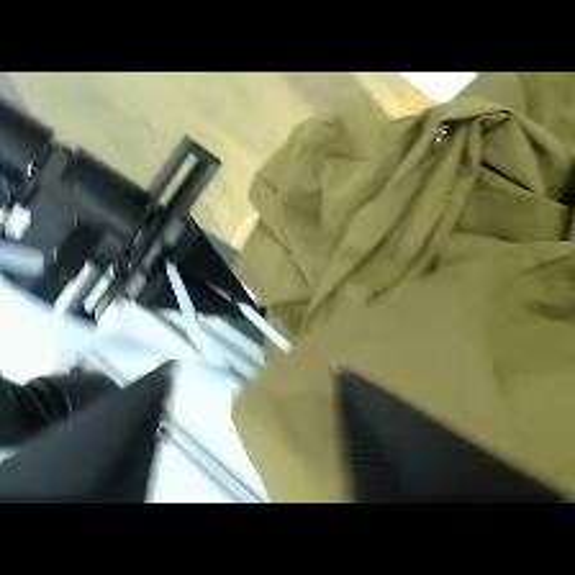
farther from viewpoint pixel (57, 396) vs pixel (401, 193)	pixel (57, 396)
farther from viewpoint pixel (512, 198) vs pixel (147, 342)	pixel (147, 342)
farther from viewpoint pixel (70, 355) vs pixel (345, 196)	pixel (70, 355)
pixel (93, 352) depth (from camera) (millimetres)	688
dist pixel (401, 193) to pixel (57, 396) (millimetres)	384
pixel (345, 196) distance from pixel (147, 342) (millimetres)	304
pixel (93, 352) / pixel (512, 198) distance (millimetres)	480
